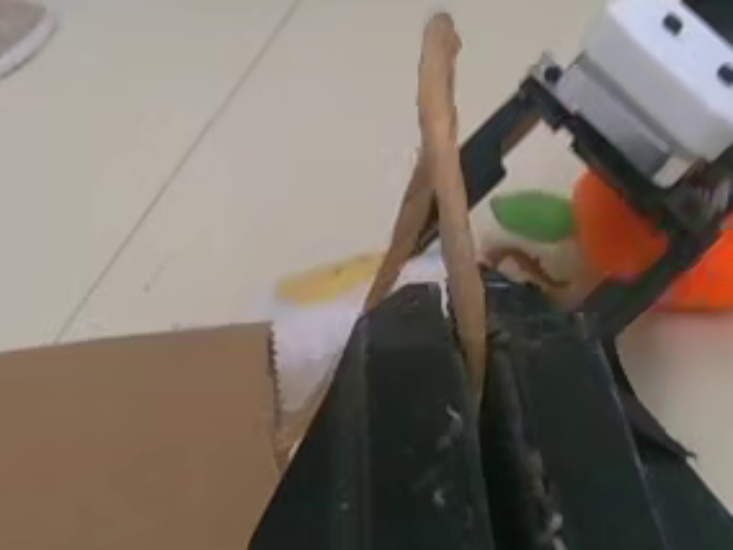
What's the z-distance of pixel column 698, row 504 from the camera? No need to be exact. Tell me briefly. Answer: I'd say 7 centimetres.
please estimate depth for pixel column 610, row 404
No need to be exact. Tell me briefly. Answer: I'd say 7 centimetres.
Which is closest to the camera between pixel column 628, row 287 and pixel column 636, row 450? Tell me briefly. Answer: That's pixel column 636, row 450.
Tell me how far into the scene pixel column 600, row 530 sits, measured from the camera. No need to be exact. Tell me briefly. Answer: 6 centimetres.
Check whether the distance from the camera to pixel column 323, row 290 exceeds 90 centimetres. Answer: Nope
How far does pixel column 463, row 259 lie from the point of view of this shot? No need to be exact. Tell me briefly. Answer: That's 8 centimetres.
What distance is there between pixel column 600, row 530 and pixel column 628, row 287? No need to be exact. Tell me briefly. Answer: Around 27 centimetres.
